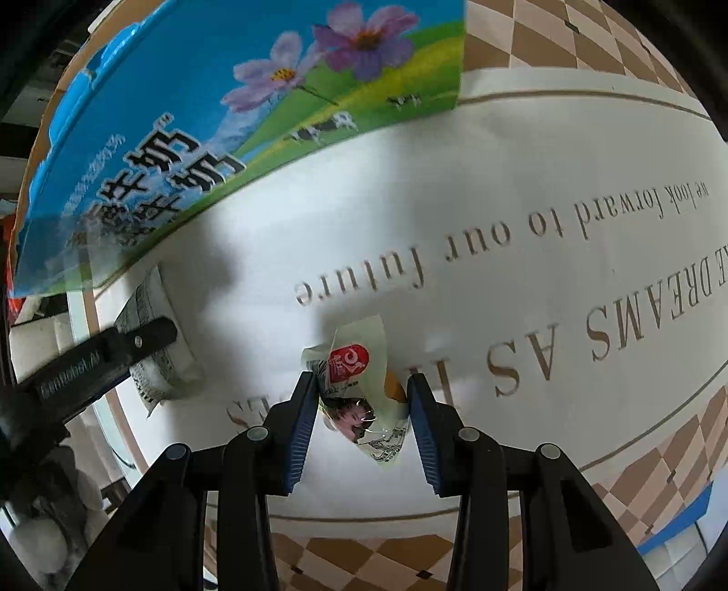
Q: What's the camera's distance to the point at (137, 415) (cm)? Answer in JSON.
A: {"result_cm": 22.2}
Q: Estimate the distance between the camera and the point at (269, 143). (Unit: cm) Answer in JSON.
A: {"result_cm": 13.1}
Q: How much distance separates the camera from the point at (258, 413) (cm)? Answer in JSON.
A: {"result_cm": 18.1}
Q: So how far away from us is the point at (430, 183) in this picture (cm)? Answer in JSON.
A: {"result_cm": 14.6}
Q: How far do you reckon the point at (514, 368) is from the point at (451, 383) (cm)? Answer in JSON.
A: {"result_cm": 3.9}
